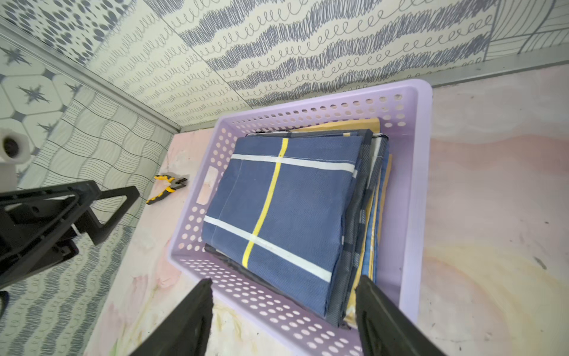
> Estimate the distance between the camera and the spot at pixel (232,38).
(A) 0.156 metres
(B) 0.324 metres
B
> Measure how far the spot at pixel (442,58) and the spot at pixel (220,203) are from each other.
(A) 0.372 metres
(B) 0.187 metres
A
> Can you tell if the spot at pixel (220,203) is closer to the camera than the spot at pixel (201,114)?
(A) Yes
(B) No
A
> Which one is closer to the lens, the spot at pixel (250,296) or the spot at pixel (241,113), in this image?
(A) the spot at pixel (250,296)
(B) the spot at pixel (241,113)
A
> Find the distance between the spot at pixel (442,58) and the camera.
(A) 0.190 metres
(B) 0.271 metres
B
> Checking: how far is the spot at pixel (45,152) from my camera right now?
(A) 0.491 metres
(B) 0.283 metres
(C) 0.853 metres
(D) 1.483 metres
A
